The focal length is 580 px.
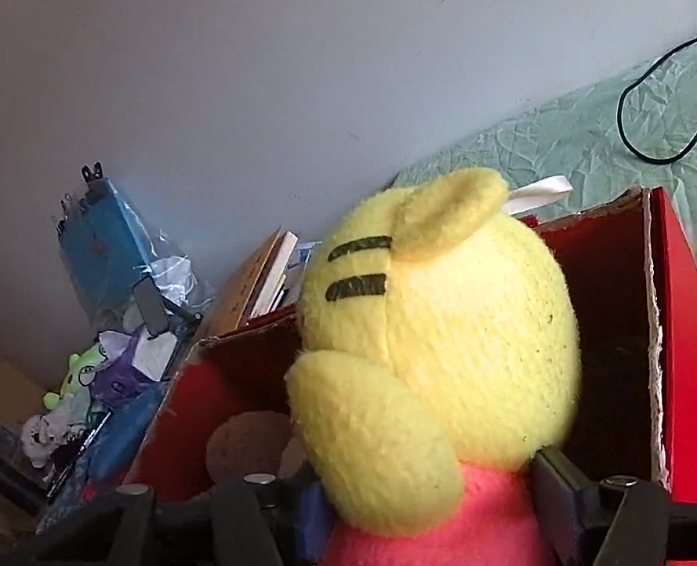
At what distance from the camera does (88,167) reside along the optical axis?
92.3 cm

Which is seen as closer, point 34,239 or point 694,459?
point 694,459

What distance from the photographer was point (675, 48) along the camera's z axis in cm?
51.0

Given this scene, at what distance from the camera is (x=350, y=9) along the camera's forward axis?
617 mm

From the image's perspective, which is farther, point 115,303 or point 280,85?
point 115,303

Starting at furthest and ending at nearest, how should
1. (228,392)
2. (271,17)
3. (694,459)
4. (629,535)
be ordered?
(271,17) > (228,392) > (694,459) > (629,535)

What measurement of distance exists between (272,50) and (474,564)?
2.235 feet

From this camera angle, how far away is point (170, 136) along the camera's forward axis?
828 mm

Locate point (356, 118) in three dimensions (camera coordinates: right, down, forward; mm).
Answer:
(6, -206, 718)

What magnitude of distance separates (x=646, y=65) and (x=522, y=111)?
0.157m

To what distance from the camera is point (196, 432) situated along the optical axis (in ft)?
1.158

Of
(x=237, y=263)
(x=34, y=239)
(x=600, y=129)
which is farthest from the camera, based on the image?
(x=34, y=239)

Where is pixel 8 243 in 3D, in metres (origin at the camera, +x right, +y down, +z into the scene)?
(-0.790, -0.098, 1.183)

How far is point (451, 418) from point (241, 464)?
218 mm

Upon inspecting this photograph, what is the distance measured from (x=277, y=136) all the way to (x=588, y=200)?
0.465 meters

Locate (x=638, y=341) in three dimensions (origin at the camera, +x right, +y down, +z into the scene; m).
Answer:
(0.126, 0.025, 0.232)

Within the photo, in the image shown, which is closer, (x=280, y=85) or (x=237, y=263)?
(x=280, y=85)

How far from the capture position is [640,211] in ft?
0.619

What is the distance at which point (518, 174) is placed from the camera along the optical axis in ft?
1.759

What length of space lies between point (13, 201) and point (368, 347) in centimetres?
119.6

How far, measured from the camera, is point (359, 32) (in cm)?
63.6

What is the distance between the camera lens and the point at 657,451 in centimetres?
11.8

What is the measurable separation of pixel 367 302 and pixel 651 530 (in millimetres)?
70
